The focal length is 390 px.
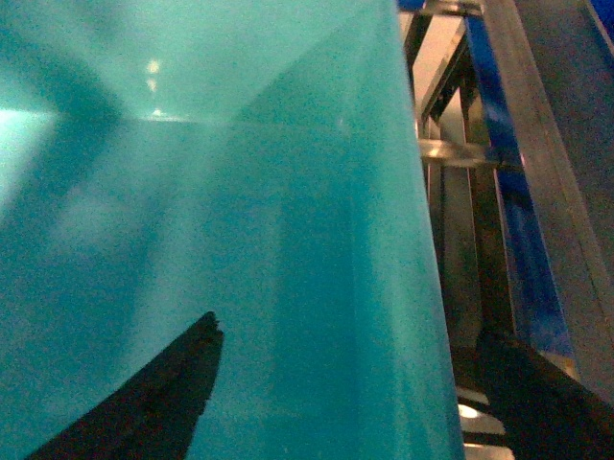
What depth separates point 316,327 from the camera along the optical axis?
191 millimetres

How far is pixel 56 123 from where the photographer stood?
231mm

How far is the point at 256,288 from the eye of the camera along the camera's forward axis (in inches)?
7.70

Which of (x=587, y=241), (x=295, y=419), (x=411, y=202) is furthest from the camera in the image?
(x=587, y=241)

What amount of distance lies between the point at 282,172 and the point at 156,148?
0.253 feet

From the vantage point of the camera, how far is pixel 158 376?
0.246ft

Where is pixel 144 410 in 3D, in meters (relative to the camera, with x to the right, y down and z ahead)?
(-0.030, 0.030, 0.067)

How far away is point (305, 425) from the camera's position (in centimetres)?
17.1

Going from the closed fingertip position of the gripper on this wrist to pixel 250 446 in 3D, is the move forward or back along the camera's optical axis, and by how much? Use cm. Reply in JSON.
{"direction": "forward", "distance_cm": 5.9}

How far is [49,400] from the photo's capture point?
17.2 centimetres

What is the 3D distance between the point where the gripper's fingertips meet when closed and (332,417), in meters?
0.092

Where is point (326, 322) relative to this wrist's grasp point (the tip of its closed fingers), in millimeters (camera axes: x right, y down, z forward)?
(-2, 19, 92)

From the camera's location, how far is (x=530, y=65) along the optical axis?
0.301m

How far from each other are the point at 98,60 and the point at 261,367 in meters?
0.177

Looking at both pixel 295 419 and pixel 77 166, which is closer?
pixel 295 419

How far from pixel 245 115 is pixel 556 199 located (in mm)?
202

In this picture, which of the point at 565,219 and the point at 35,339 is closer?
the point at 35,339

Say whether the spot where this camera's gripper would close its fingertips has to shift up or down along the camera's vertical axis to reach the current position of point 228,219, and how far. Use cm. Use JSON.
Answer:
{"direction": "up", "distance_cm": 3.3}

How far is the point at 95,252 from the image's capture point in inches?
7.87

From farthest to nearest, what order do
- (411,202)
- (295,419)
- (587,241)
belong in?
1. (587,241)
2. (295,419)
3. (411,202)

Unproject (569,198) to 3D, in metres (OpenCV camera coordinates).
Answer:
(0.159, -0.025, 0.238)

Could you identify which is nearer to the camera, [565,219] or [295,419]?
[295,419]

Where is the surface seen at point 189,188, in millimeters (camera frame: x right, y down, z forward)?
(-71, -29, 221)

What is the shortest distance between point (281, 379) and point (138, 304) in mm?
79

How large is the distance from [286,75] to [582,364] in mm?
215

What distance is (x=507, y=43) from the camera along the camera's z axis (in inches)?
12.66

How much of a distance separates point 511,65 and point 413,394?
30.8 centimetres
